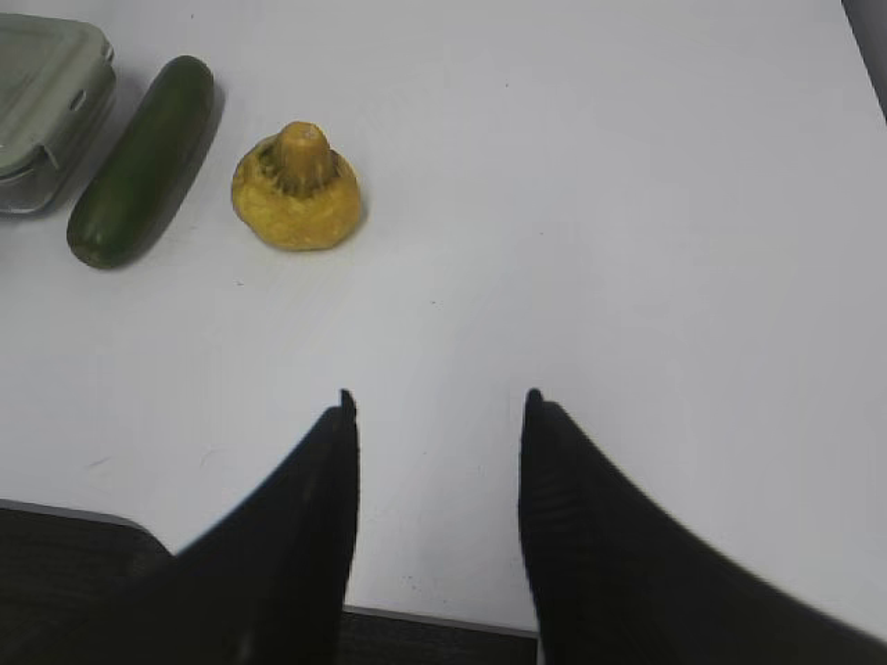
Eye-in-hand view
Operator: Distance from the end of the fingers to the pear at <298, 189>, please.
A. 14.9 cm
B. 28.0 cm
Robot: B. 28.0 cm
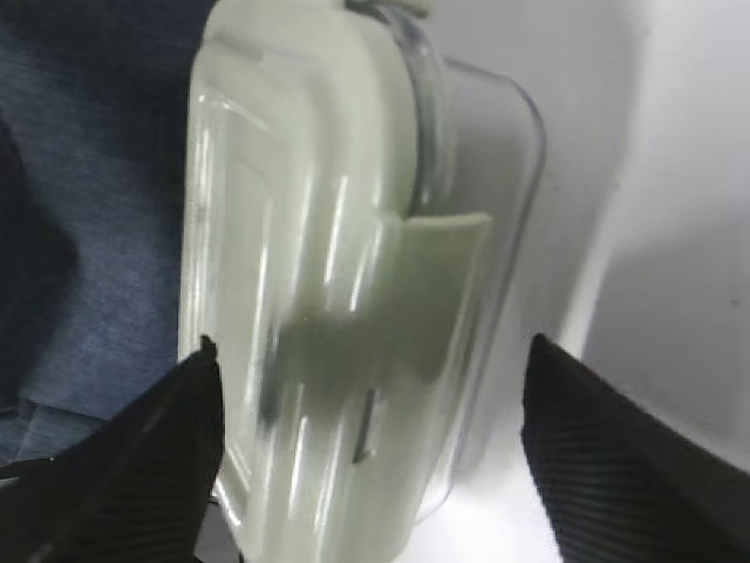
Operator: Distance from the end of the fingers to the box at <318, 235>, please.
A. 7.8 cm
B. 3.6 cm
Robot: B. 3.6 cm
